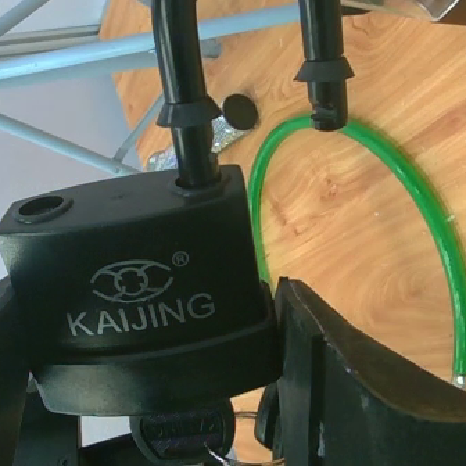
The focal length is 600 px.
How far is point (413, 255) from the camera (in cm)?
42.9
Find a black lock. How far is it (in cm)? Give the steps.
Location: (140, 291)
Opposite edges: (23, 322), (255, 268)
Apparent span = √((255 - 23)² + (322 - 268)²) = 238 px
Real span ≈ 5.0 cm
Depth = focal length · real span / apparent span = 600 · 5.0 / 238 = 12.6 cm
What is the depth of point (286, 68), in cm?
52.2
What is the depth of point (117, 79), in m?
0.94
